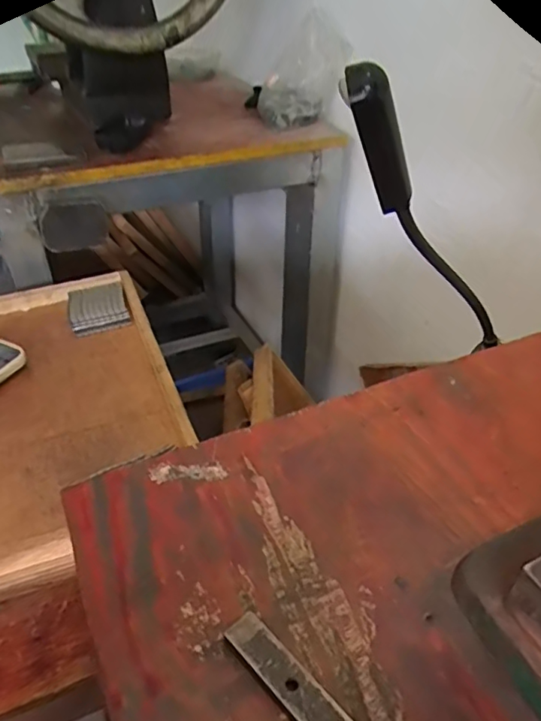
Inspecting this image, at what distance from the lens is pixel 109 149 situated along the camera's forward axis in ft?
2.382

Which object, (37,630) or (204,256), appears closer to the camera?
(37,630)

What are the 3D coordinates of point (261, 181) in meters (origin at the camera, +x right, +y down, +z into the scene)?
(-0.016, -0.306, 0.954)

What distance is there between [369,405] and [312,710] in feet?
0.598

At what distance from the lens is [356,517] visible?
0.286m

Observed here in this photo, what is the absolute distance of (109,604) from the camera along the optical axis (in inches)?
9.81

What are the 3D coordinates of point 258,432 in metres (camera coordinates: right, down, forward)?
(-0.007, 0.043, 0.331)

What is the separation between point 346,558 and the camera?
0.882ft

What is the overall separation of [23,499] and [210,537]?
268 millimetres

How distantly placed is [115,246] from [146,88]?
587 millimetres

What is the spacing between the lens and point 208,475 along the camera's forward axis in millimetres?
308

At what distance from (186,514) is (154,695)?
86mm

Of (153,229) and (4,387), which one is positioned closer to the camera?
(4,387)

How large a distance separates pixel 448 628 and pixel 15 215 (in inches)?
25.53

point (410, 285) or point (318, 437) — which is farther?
point (410, 285)

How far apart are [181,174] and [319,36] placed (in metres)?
0.311

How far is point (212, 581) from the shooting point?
0.258m

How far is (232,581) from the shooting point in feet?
0.846

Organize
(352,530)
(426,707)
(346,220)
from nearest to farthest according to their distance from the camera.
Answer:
(426,707)
(352,530)
(346,220)

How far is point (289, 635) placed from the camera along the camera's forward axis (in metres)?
0.239

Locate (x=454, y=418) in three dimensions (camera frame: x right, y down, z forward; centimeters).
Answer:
(11.5, 3.6, 34.7)

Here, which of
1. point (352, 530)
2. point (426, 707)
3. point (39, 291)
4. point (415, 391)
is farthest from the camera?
point (39, 291)

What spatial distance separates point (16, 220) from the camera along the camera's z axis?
0.685 metres
